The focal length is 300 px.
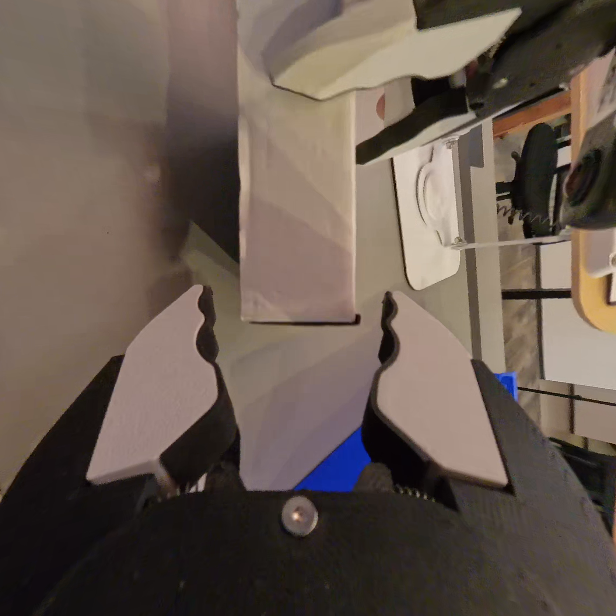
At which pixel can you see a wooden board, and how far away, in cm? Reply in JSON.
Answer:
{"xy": [591, 303], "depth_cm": 28.6}

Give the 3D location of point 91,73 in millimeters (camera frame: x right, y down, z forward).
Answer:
(-112, -121, 151)

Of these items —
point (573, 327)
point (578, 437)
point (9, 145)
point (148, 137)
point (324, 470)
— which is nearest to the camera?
point (9, 145)

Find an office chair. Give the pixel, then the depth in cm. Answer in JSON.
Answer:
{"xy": [534, 172], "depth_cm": 156.3}

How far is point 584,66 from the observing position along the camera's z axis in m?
0.15

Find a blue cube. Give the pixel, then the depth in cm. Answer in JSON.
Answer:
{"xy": [335, 467], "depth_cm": 25.8}

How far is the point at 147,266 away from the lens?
16.9 cm

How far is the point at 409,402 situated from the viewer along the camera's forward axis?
7.4 cm

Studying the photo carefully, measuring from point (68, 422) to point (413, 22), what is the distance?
16.0 cm

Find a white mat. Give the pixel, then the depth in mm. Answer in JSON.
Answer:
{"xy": [430, 256], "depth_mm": 408}

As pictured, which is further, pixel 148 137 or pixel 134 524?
pixel 148 137

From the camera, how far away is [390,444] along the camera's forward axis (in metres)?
0.07

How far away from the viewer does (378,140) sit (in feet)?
0.71

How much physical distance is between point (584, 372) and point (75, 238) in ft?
17.19

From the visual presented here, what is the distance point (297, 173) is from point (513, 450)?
0.12 metres

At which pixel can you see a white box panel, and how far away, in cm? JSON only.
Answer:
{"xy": [296, 207], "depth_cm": 13.1}

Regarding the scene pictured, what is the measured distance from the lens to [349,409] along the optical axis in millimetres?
297

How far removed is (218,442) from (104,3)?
0.23 metres

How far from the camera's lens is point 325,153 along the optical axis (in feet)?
0.43

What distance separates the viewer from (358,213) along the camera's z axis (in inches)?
11.99

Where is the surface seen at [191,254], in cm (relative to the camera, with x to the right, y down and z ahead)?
(-7.5, -3.4, 18.7)

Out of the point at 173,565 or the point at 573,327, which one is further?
the point at 573,327
